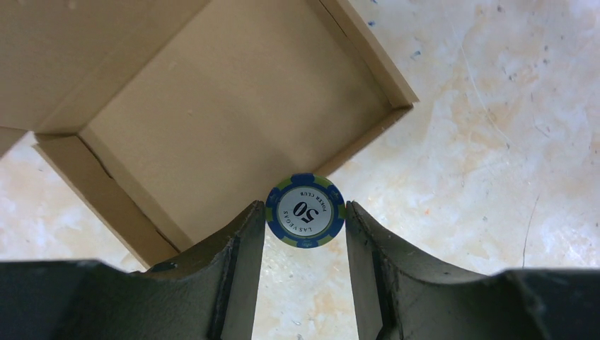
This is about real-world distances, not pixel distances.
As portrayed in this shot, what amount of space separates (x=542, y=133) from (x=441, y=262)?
0.171 m

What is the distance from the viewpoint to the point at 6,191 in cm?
23.7

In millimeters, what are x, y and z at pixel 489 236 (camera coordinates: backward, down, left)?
(-211, 46, -128)

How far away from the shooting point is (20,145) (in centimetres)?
22.8

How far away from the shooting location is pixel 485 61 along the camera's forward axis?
0.620ft

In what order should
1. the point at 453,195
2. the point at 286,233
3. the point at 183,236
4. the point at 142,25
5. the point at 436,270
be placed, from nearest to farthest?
the point at 436,270, the point at 286,233, the point at 142,25, the point at 453,195, the point at 183,236

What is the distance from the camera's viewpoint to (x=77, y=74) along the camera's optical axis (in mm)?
178

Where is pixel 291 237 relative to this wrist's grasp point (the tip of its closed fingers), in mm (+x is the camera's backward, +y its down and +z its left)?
(-5, 15, 7)

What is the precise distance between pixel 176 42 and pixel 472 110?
7.84 inches

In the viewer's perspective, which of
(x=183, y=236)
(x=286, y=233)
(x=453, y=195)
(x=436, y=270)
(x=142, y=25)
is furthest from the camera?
(x=183, y=236)

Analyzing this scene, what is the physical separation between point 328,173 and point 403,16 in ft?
0.354

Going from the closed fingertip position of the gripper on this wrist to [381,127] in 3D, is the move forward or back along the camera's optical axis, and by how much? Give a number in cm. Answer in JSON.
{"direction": "forward", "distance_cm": 3.3}

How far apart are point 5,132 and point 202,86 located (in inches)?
4.60

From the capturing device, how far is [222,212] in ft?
0.730

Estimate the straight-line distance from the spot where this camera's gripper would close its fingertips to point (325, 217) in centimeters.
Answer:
1.1

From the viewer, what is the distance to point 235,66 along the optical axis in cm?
20.2

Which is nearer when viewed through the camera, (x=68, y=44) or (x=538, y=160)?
(x=68, y=44)

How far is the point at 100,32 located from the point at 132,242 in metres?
0.130

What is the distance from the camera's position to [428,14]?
7.34 inches

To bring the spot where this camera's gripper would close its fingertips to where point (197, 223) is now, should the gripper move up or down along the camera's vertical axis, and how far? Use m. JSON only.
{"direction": "down", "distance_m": 0.020}

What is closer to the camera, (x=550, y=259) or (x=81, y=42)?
(x=81, y=42)

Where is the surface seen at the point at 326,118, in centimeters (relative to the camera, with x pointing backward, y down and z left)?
(-20.3, -3.4, -1.4)

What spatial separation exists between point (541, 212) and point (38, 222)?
37.3cm

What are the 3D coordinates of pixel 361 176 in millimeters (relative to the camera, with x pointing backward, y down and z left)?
(-210, 4, -39)

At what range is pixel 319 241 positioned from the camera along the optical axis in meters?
0.153

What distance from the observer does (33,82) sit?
0.166m
